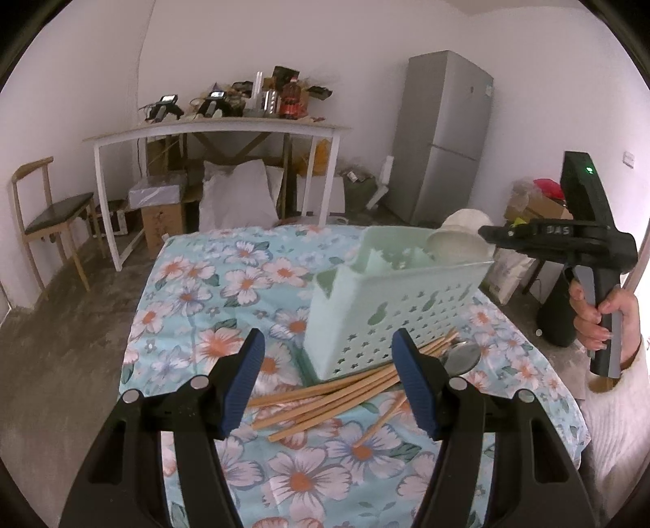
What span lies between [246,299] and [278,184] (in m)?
1.387

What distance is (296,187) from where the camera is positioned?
5.866 ft

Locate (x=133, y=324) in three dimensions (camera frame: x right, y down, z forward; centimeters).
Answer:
(-25.4, 6.8, 25.5)

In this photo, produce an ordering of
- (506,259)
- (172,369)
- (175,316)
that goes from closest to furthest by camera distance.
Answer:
(172,369) → (175,316) → (506,259)

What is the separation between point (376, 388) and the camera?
0.754 feet

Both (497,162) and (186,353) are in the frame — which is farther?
(497,162)

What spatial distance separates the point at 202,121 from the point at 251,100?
568 millimetres

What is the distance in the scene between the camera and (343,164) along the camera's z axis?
215.5 cm

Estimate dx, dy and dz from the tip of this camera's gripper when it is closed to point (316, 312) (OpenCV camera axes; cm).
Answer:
(-0.7, -0.2, 7.8)

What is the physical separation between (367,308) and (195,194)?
4.471ft

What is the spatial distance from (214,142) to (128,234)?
97.5 cm

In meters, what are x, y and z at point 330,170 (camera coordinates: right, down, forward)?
(0.023, -0.441, 1.005)

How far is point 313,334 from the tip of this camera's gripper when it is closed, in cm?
9.1

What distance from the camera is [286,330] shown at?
28.2 cm

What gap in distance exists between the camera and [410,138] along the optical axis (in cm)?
191.2

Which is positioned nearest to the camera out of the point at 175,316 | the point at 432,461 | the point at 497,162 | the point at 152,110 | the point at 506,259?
the point at 432,461

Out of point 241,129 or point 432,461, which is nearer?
point 432,461

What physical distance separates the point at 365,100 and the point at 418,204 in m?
1.108

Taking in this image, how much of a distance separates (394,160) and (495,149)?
1.017 m

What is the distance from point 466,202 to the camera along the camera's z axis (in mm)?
2072

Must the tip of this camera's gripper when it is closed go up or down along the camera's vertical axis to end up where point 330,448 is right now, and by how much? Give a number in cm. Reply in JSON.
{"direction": "down", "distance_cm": 11.6}

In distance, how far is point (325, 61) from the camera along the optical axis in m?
1.608

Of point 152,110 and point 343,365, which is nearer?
point 343,365

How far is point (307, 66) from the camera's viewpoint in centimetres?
160.9

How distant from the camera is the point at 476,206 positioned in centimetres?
203.1

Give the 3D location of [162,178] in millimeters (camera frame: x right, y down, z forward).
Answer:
(-938, -549, 1141)

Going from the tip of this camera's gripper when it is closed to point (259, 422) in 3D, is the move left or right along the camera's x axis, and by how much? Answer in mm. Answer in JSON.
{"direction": "left", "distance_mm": 57}
